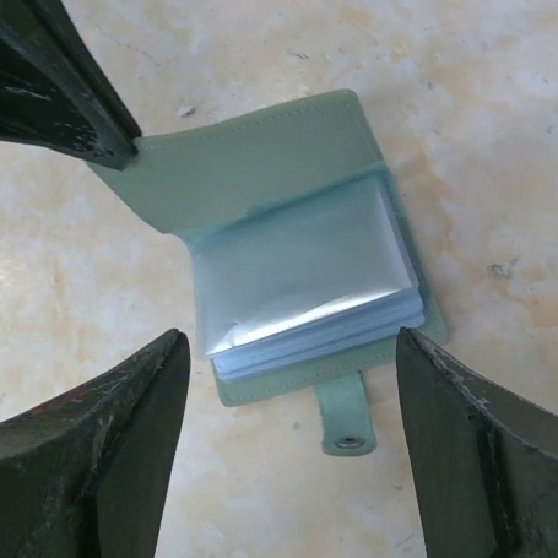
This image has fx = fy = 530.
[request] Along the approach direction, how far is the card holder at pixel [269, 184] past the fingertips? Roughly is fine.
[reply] Approximately 72 mm.
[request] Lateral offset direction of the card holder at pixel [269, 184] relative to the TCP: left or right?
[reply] Left.
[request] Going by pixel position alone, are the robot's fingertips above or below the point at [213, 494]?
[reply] Above.
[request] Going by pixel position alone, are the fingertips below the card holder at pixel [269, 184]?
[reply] Yes.
